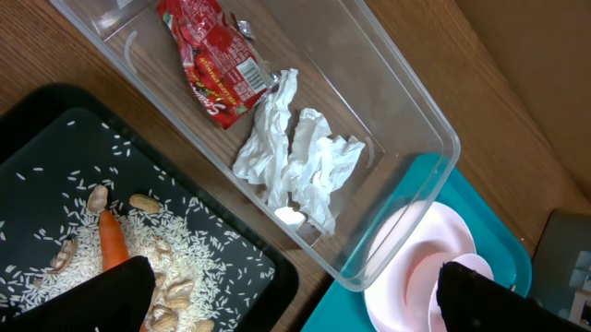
What is the distance that the fingertips are from the red wrapper at [217, 60] in centimeters?
24.0 centimetres
